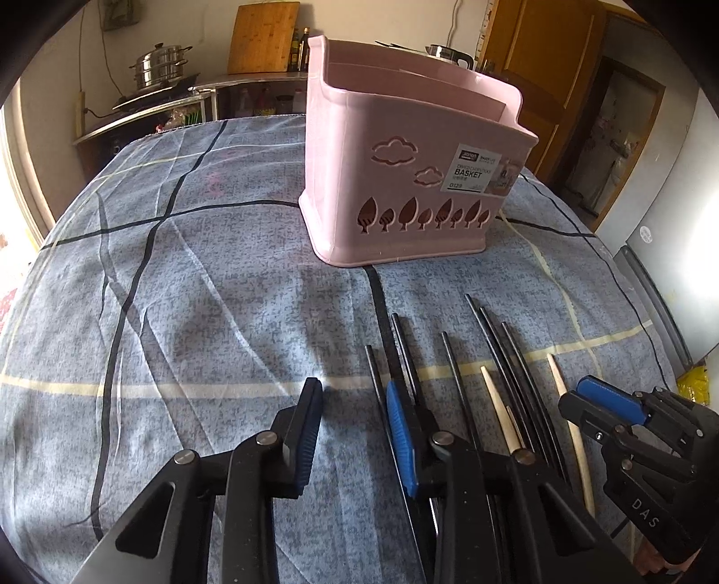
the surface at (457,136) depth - 0.12 meters
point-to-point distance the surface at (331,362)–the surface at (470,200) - 0.14 meters
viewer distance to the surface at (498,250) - 0.21 meters
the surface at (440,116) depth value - 0.11 meters
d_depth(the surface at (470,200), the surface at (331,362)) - 0.03 meters
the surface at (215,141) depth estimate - 0.29 meters
